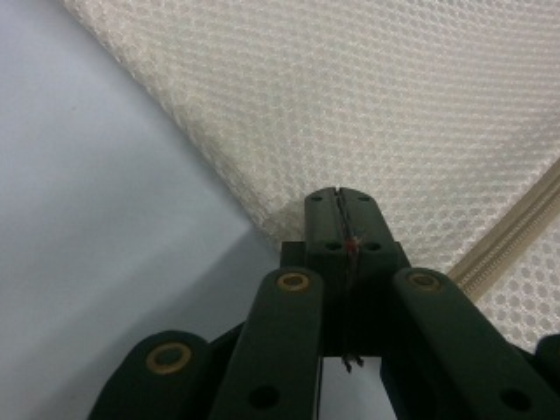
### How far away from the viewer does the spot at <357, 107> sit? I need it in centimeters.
12.2cm.

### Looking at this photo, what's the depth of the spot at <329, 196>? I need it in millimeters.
94mm.

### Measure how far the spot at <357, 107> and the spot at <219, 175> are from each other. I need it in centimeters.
5.0cm.

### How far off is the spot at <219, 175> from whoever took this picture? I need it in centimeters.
11.2cm.

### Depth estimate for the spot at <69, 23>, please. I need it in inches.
4.7in.

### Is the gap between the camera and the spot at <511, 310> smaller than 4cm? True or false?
False.

